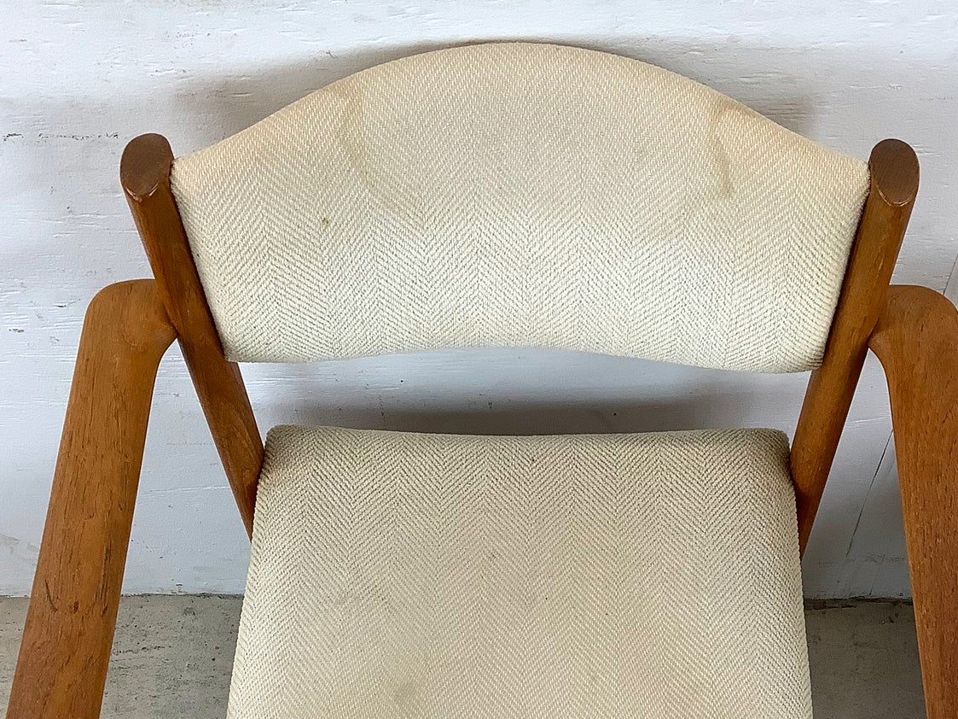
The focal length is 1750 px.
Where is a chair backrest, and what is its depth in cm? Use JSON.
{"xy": [521, 215], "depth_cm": 115.1}
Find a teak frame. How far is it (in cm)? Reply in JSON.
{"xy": [934, 541], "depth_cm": 109.4}
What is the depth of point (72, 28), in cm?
113.8
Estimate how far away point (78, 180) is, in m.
1.240
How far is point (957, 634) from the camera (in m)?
1.057
